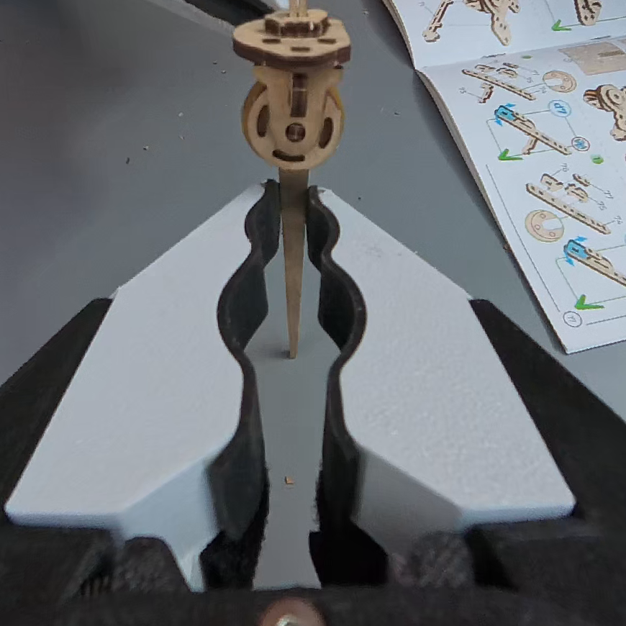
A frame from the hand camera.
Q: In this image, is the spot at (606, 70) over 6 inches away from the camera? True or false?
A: True.
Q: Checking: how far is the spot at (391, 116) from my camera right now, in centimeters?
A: 25.8 centimeters.
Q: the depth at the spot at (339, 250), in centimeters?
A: 10.6 centimeters.
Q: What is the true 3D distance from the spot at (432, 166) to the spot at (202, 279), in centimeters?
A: 17.2 centimeters.
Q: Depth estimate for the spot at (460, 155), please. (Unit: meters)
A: 0.248 meters.
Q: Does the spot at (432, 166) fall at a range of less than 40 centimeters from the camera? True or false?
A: True.
